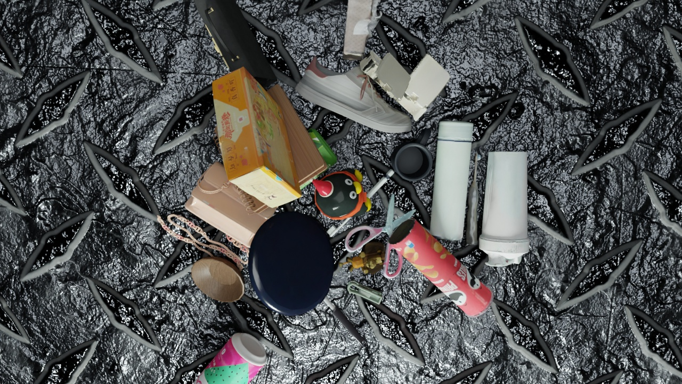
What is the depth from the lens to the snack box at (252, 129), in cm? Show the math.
Edge pixels: (236, 69), (269, 207)
Actual span parallel to the image plane ≈ 24.1 cm
Apparent span = sqrt((269 - 236)^2 + (207 - 69)^2) = 142 px
Focal length ≈ 490 px
Depth = focal length * actual span / apparent span = 490 * 24.1 / 142 = 83.2 cm
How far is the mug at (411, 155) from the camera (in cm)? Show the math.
Edge pixels: (423, 129), (423, 178)
Actual span parallel to the image plane ≈ 9.5 cm
Apparent span = 178 - 129 = 49 px
Depth = focal length * actual span / apparent span = 490 * 9.5 / 49 = 95.0 cm
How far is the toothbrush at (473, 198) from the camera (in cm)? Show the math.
Edge pixels: (475, 152), (473, 245)
Actual span parallel to the image plane ≈ 18.7 cm
Apparent span = sqrt((475 - 473)^2 + (245 - 152)^2) = 93 px
Depth = focal length * actual span / apparent span = 490 * 18.7 / 93 = 98.5 cm
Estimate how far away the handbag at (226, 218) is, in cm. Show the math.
Edge pixels: (158, 221), (274, 210)
Actual span parallel to the image plane ≈ 23.6 cm
Apparent span = sqrt((274 - 158)^2 + (221 - 210)^2) = 117 px
Depth = focal length * actual span / apparent span = 490 * 23.6 / 117 = 98.8 cm
